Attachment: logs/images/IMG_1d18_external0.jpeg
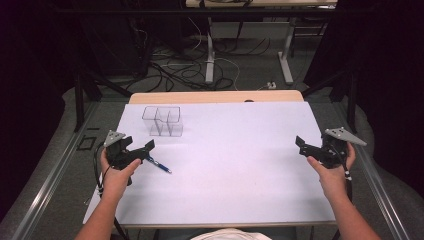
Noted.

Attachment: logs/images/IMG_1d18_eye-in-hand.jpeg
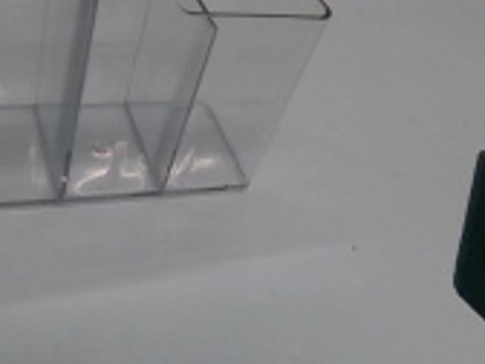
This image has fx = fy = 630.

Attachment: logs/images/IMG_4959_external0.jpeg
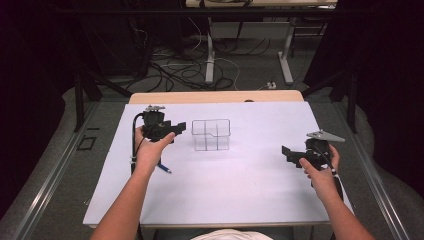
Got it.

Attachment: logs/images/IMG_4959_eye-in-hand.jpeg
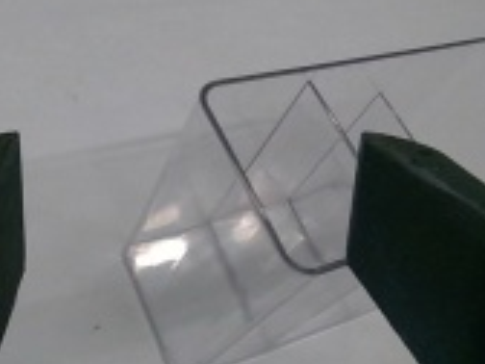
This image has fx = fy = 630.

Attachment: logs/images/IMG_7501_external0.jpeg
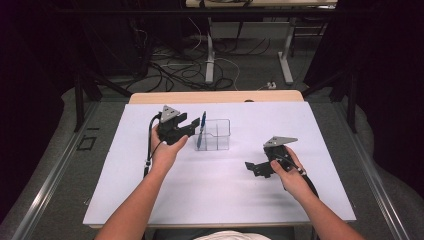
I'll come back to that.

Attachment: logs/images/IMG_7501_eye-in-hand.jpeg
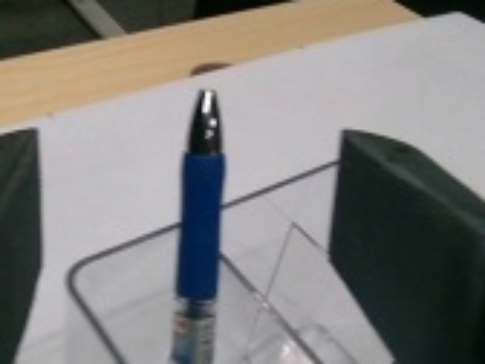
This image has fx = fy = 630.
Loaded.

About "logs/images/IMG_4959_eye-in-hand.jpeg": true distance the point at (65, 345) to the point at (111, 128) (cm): 10.4
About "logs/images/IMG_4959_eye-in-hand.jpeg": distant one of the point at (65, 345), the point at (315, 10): point at (315, 10)
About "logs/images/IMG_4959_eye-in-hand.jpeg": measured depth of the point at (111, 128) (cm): 28.5
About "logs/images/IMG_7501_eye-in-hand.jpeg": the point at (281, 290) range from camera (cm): 22.9
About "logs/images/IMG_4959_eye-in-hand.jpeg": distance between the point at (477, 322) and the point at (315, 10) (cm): 32.4
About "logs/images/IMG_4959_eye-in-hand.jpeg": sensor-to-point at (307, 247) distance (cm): 27.8
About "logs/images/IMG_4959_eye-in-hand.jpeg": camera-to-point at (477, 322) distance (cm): 8.4
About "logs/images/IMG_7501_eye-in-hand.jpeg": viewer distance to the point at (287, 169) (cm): 36.4
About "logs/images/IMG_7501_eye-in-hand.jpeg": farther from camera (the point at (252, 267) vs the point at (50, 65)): point at (50, 65)
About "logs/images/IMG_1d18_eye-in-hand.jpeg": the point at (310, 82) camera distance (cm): 35.1
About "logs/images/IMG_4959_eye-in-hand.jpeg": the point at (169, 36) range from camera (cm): 32.9
